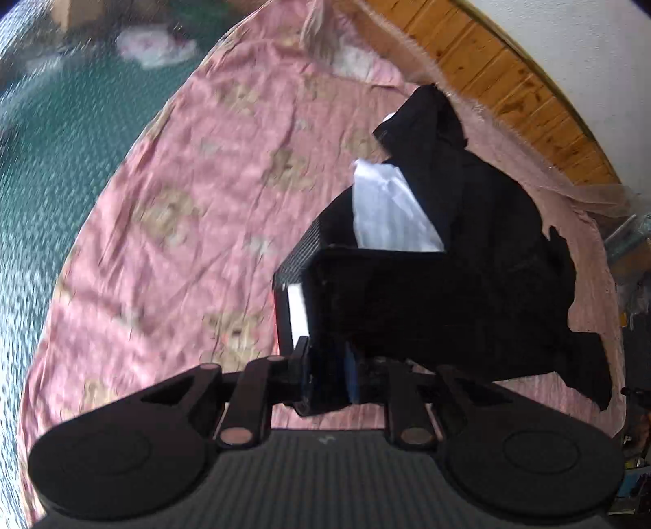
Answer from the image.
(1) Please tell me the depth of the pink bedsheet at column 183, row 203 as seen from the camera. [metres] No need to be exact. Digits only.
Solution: 0.23
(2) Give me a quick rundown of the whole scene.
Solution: A black gripper reaches over a pink sheet printed with faded bear-like figures, with a crumpled black cloth item and a white piece lying on it. Shiny bubble-textured foil is on the left, and wooden planks and a pale wall are at the top right. Some clutter is partly visible along the right edge.
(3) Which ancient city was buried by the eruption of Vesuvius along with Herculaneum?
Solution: Pompeii
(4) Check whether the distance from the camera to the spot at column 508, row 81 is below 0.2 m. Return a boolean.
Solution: False
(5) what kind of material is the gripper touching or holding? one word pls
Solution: Fabric
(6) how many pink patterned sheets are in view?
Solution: There is one pink patterned sheet.
